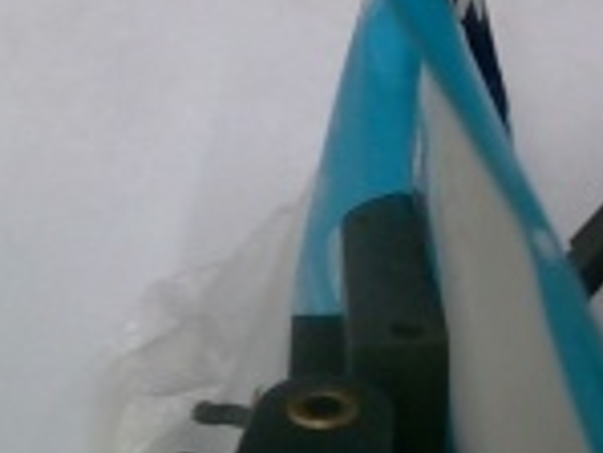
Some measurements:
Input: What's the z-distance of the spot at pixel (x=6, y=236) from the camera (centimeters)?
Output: 38.0 centimeters
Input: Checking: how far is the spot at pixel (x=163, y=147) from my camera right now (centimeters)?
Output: 40.6 centimeters
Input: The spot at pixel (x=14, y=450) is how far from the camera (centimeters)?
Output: 33.0 centimeters
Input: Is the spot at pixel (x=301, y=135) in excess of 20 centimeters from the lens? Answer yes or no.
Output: yes
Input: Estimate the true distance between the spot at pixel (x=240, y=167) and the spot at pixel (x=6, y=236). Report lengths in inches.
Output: 4.1 inches
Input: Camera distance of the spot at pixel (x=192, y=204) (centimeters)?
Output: 38.9 centimeters
